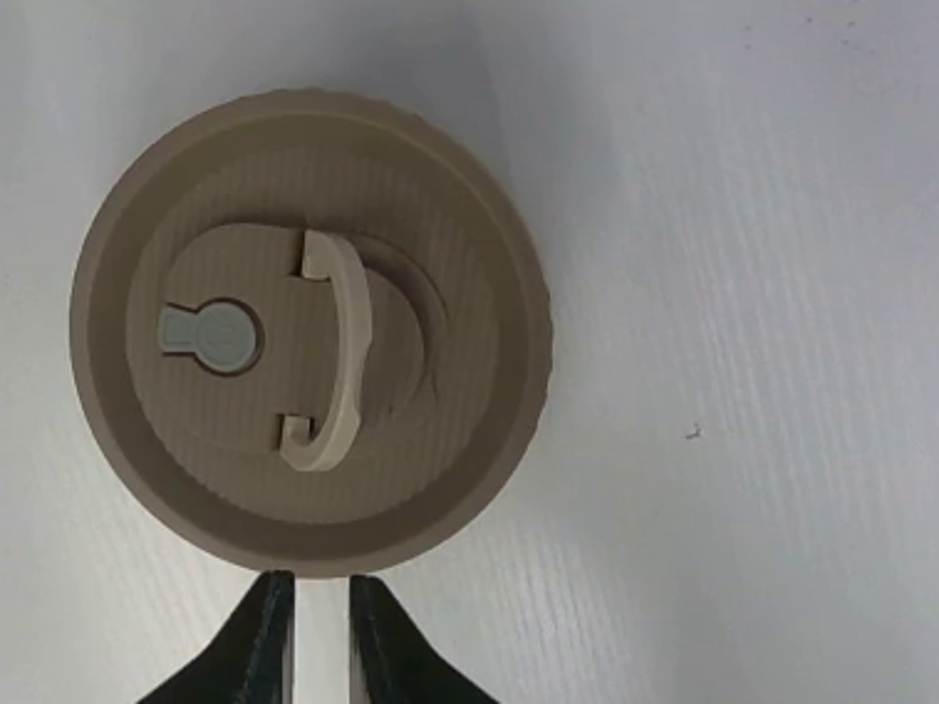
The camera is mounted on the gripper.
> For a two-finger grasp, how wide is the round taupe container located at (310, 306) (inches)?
4.4 in or so.
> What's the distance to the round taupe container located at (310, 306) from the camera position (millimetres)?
I'd say 224 mm.
